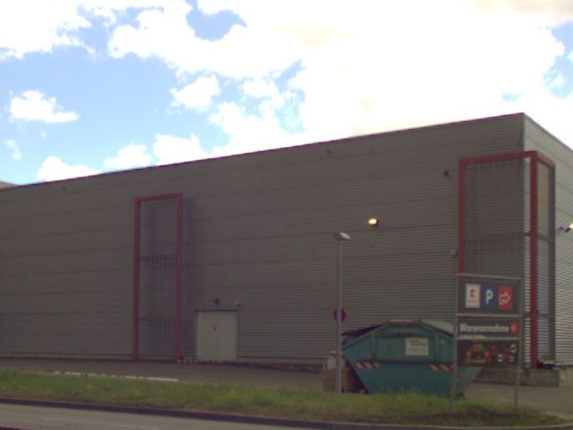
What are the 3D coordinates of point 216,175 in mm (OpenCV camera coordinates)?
(-3215, -1711, 39953)

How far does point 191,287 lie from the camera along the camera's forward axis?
39.9 metres

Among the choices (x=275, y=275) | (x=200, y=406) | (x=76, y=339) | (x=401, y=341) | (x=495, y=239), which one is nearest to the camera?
(x=200, y=406)

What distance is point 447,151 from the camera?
3500cm

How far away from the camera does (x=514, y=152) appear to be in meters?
33.8

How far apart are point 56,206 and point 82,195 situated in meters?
1.76

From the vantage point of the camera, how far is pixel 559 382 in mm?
31421

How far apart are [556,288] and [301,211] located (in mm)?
10215

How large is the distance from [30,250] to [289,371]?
1731 cm

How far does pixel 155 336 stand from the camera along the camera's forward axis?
40471 millimetres

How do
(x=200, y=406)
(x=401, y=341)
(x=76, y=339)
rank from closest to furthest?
(x=200, y=406)
(x=401, y=341)
(x=76, y=339)

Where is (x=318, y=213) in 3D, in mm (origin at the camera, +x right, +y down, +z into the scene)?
(1236, -20, 37242)

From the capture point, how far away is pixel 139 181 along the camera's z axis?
42291mm

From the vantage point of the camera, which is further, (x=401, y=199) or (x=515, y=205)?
(x=401, y=199)

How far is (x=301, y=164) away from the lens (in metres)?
38.0

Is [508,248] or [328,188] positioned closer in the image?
[508,248]

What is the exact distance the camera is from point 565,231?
3787cm

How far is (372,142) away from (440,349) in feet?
47.2

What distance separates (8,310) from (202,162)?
14.0 metres

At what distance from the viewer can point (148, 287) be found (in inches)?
1606

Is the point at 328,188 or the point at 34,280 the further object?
the point at 34,280

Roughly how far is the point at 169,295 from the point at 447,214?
43.3ft

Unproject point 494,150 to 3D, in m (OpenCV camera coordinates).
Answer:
(7.45, -2.18, 34.15)
